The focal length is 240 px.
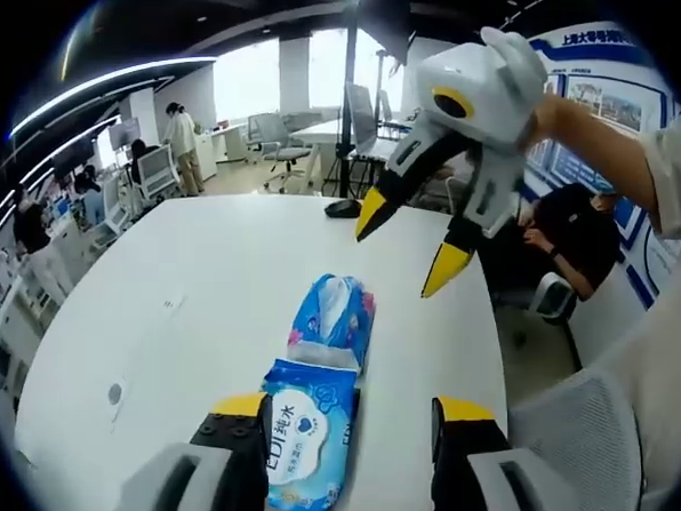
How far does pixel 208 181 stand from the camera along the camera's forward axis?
328.2cm

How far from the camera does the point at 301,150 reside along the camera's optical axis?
2.566 m

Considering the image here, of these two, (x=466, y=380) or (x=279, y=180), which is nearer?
(x=466, y=380)

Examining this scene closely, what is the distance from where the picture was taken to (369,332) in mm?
327

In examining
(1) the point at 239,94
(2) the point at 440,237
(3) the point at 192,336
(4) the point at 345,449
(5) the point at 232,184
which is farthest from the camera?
(1) the point at 239,94

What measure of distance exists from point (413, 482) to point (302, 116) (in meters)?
4.273

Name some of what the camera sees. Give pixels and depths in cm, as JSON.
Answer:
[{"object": "blue tissue pack", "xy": [333, 320], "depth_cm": 28.2}, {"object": "white table", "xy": [205, 286], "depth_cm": 41.7}, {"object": "wet-wipe pack", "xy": [305, 446], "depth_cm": 17.5}]

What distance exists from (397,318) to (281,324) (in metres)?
0.178

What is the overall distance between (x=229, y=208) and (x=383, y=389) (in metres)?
0.662

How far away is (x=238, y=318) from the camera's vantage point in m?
0.357

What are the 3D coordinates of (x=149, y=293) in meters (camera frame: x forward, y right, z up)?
(0.404, -0.425, -0.065)

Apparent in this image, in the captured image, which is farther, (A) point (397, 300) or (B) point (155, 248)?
(B) point (155, 248)

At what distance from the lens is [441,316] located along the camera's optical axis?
355 millimetres

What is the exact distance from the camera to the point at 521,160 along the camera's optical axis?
0.409ft

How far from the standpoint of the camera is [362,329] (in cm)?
30.2

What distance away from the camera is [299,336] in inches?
11.05

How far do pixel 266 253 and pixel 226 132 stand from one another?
13.501ft

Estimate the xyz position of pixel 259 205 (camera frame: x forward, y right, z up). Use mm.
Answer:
(686, -241, 155)
